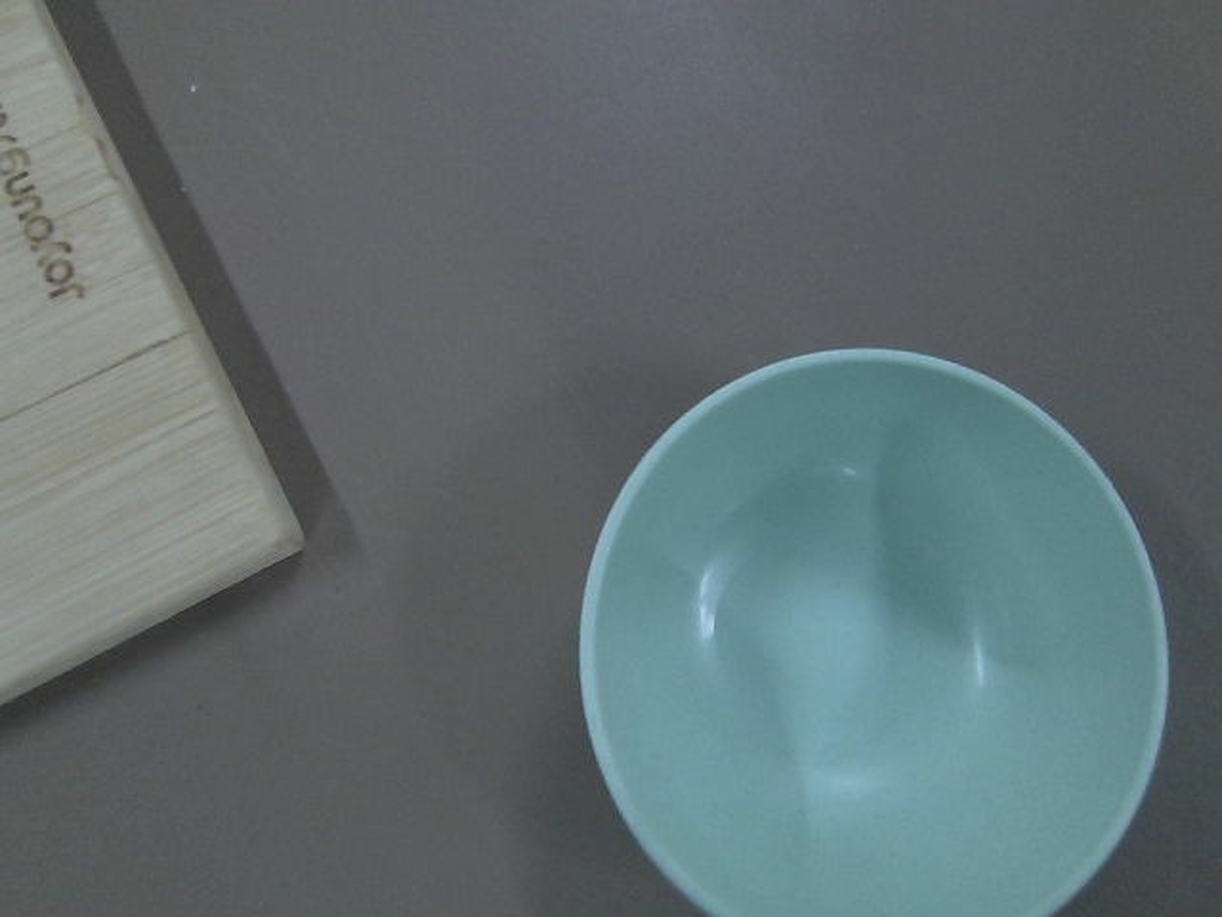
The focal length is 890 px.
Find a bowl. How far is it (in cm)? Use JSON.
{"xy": [875, 639], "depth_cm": 25.4}
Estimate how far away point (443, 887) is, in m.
0.236
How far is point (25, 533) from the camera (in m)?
0.225
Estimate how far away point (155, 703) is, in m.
0.238
